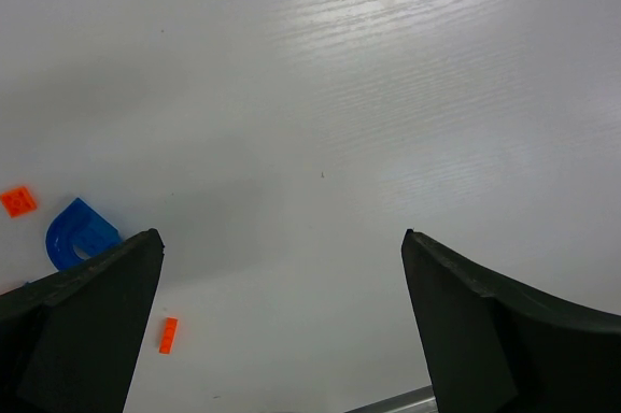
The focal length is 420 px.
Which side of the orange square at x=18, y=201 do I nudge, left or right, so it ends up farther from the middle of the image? right
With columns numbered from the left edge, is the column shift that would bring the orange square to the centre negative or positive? positive
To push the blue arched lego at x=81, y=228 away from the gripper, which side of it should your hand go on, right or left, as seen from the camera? right
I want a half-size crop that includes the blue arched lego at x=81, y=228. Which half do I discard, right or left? right
